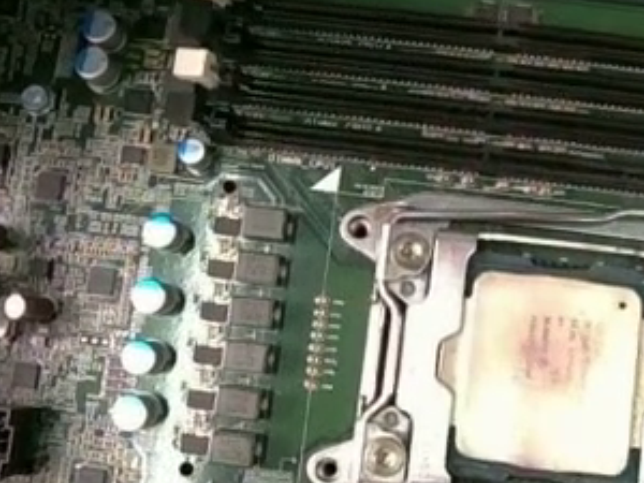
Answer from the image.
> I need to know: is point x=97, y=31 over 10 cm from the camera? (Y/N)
Y
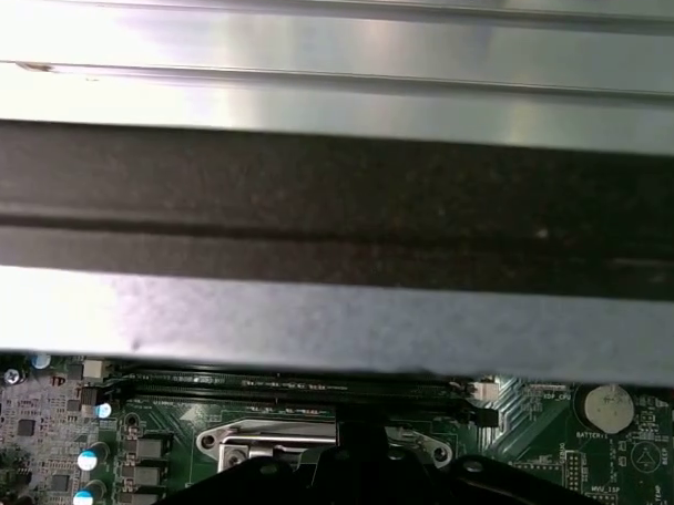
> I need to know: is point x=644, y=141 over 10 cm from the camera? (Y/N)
Y
